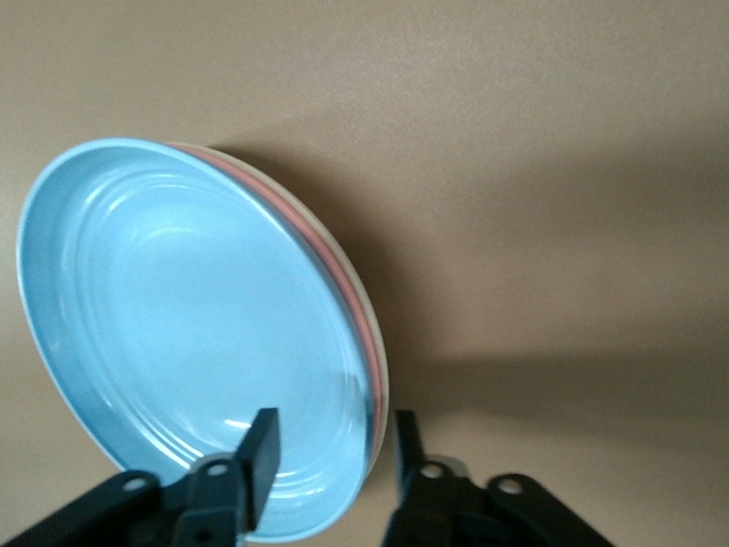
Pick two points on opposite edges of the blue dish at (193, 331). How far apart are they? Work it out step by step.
Real size ≈ 19.0 cm
Opposite edges: (51, 164), (343, 511)
Apparent size = √((343 - 51)² + (511 - 164)²) = 454 px
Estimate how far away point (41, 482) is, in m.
0.354
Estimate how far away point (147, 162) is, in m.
0.184
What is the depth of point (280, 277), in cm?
18.6
